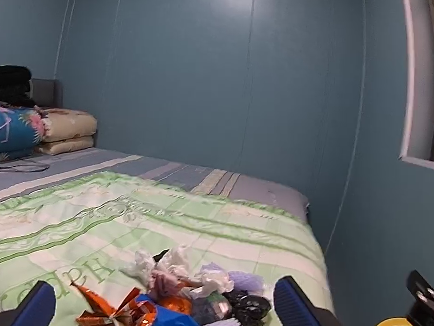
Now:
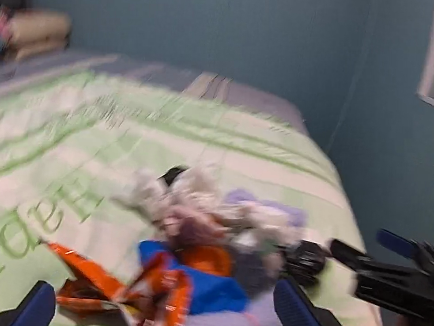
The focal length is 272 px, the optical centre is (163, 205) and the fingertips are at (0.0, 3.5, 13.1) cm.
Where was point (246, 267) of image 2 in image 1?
[201, 309]
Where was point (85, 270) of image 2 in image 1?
[95, 300]
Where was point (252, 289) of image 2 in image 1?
[206, 324]
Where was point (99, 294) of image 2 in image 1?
[102, 314]
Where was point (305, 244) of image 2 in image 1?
[250, 296]
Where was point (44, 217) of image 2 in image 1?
[74, 278]
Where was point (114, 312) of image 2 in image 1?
out of view
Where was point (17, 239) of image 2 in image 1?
[55, 288]
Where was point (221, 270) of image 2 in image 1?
[183, 311]
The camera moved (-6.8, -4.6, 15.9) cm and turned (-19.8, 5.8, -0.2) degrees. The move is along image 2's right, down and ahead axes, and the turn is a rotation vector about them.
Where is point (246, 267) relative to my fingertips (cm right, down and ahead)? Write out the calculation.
Match in image 1: (201, 309)
Lens distortion: small
With the camera's turn undone = (201, 309) rotated by (19.8, -5.8, 0.2) degrees = (171, 210)
Parallax in x = 171 - 246 = -75 px
Pixels from centre = 171 - 163 = 8 px
Depth = (focal length * move right - pixels from centre * move ahead) / parallax = (272 * (-6.8) - 8 * 15.9) / (-75) = (-1849.6 - 127.2) / (-75) = -1976.8 / (-75) = 26.4 cm
Right of the camera: about 8.5 cm
Down from the camera: about 6.4 cm
Offset = (right, down, depth) - fingertips = (8.5, 6.4, 26.4) - (0.0, 3.5, 13.1) = (8.5, 2.9, 13.3) cm
Between the fingers? no
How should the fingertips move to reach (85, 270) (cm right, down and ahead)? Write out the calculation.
Match in image 1: (95, 300)
Lens distortion: too large to triangulate
Estimated depth: about 20.8 cm
Right of the camera: about -6.3 cm
Down from the camera: about 5.2 cm
Offset = (right, down, depth) - fingertips = (-6.3, 5.2, 20.8) - (0.0, 3.5, 13.1) = (-6.3, 1.7, 7.7) cm
Between the fingers? no
